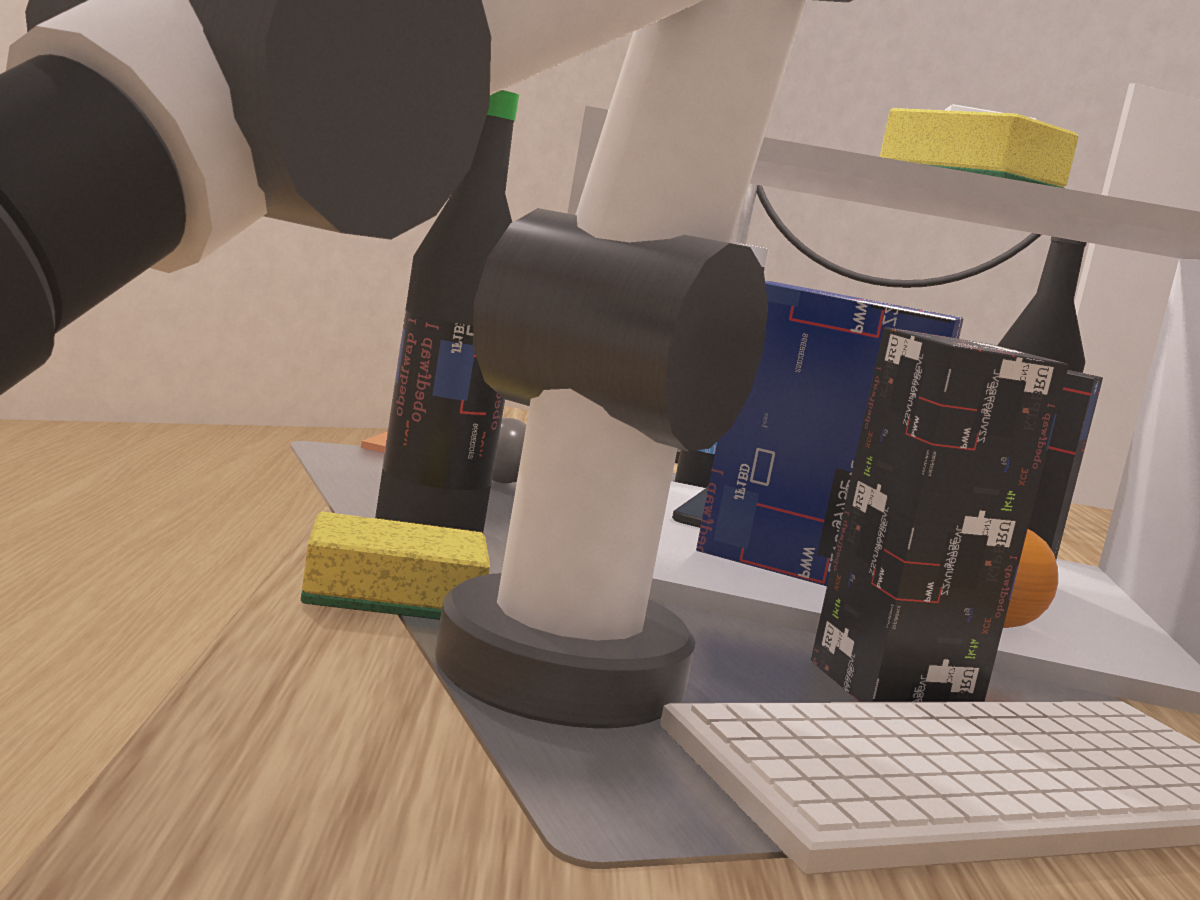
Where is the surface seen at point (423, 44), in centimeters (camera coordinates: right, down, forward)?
(-5.5, -12.6, 37.8)

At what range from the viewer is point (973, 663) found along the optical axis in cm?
67.1

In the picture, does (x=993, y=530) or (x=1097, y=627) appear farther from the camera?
(x=1097, y=627)

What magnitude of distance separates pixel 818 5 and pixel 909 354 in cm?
391.8

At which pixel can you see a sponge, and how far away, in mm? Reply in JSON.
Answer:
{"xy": [388, 564], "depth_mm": 668}

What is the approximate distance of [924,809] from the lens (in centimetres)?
51.0

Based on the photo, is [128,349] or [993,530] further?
[128,349]

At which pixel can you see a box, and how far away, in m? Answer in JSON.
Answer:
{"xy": [935, 517], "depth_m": 0.641}

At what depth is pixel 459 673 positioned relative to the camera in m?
0.585

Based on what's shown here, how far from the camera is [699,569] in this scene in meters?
0.824

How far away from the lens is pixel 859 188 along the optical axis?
2.732 ft

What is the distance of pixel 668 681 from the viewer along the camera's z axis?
1.929 feet

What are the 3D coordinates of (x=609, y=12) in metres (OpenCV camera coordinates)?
(0.004, -0.171, 0.477)

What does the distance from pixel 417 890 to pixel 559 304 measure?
26.1 centimetres

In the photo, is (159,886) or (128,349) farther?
(128,349)

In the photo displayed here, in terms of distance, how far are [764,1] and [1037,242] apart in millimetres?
3294

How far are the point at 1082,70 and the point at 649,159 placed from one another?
3.379 meters

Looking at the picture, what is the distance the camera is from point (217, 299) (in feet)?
12.600

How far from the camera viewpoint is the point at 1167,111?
1914 mm
